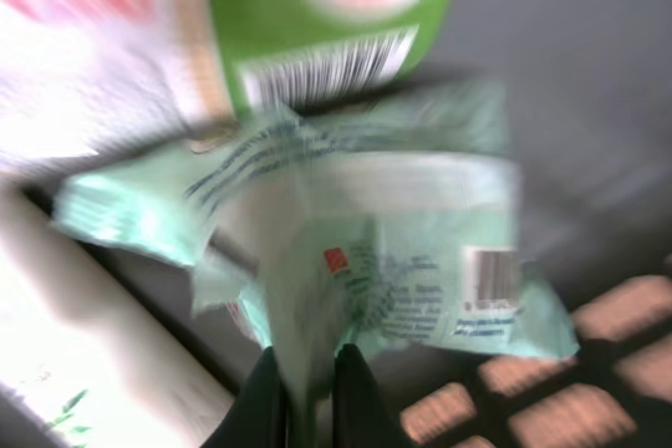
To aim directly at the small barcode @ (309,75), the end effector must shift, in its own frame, up.
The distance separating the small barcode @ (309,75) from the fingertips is 0.082 metres.
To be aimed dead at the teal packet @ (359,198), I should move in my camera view up.
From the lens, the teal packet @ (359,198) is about 0.133 metres away.
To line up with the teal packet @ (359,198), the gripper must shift right.
